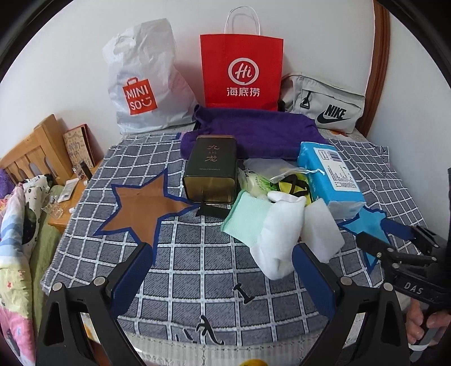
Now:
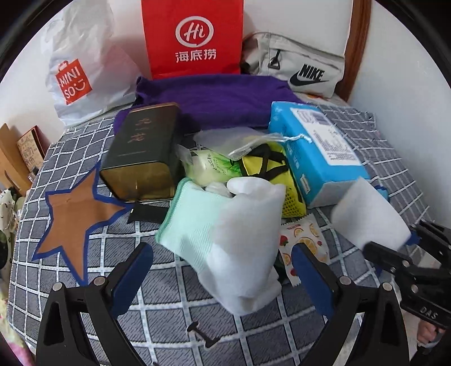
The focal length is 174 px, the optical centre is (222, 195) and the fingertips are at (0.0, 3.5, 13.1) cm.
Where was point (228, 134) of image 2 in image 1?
[268, 164]
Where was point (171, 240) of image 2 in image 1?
[232, 229]
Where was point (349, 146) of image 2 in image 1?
[355, 178]
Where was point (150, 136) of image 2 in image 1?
[221, 159]
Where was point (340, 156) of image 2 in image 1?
[344, 184]
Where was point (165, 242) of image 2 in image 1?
[227, 230]
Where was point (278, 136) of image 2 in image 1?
[302, 169]
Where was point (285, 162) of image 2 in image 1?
[307, 188]
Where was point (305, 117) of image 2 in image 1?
[323, 155]
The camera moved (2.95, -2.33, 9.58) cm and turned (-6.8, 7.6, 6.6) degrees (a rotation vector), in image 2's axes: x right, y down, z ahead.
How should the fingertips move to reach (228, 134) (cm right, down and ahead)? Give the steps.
Same point in image 1: (268, 164)
Lens distortion: too large to triangulate
Depth by eye: about 24.1 cm
Right of the camera: about 0.9 cm
Down from the camera: about -8.8 cm
Offset = (right, down, depth) - fingertips = (0.9, -8.8, 24.1) - (0.0, 3.5, 13.1) = (0.9, -12.3, 11.0) cm
Would closing now pinch that exact spot? no
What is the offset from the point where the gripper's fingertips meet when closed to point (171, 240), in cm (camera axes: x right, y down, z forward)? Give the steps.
Same point in image 1: (232, 229)
Lens distortion: too large to triangulate
Depth by eye: about 15.2 cm
Right of the camera: about -4.8 cm
Down from the camera: about 4.1 cm
Offset = (right, down, depth) - fingertips = (-4.8, 4.1, 15.2) - (0.0, 3.5, 13.1) = (-4.8, 0.6, 2.1) cm
Would closing now pinch that exact spot? no
